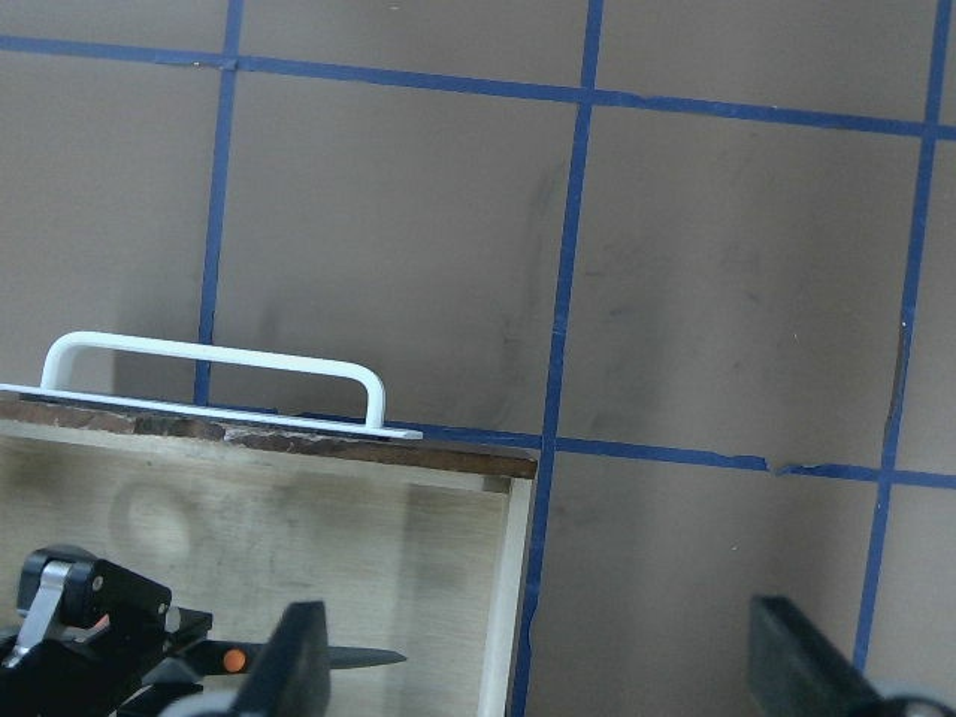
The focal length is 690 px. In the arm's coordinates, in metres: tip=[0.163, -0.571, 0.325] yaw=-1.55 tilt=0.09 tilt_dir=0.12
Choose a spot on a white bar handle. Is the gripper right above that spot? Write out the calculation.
White bar handle: pixel (57, 366)
Spot straight below the gripper: (511, 481)
Gap right in the picture ~ -0.222 m
Gap up in the picture ~ 0.058 m
Picture right, in the arm's axes = (cos(yaw), sin(yaw)) = (cos(-1.55), sin(-1.55)) = (0.021, -1.000)
Picture up, in the arm's axes = (-sin(yaw), cos(yaw)) = (1.000, 0.021)
Move = gap right * picture right + gap up * picture up = -0.222 * (0.021, -1.000) + 0.058 * (1.000, 0.021) = (0.053, 0.223) m
New position = tip + move = (0.163, -0.571) + (0.053, 0.223) = (0.216, -0.348) m
Distance to move = sqrt(0.053**2 + 0.223**2) = 0.229 m
Lined up (within 0.02 m)? 0.229 >= 0.02, so no
